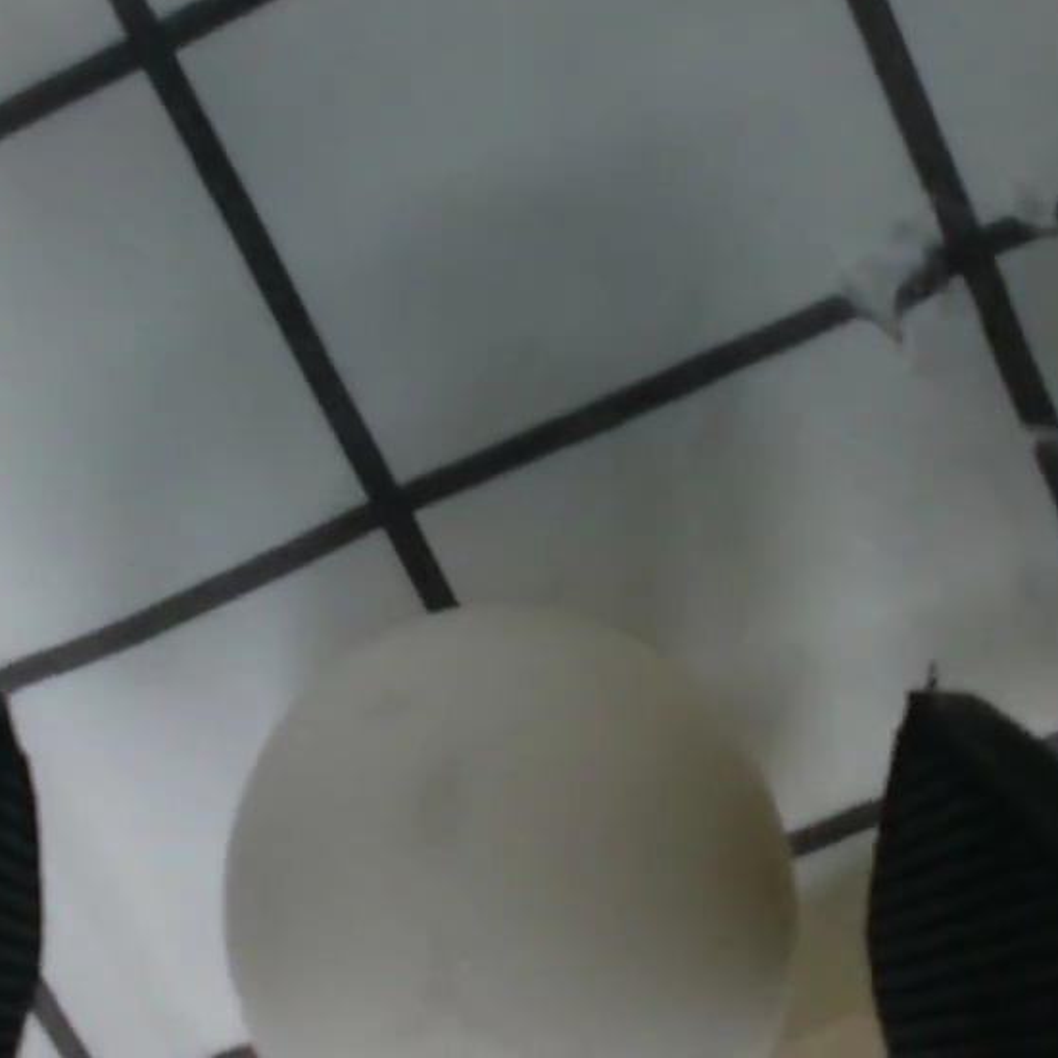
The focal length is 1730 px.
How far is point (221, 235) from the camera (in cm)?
13.0
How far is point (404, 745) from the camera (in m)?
0.109
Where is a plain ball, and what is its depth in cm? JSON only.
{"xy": [509, 872], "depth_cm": 10.5}
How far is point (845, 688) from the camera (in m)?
0.136
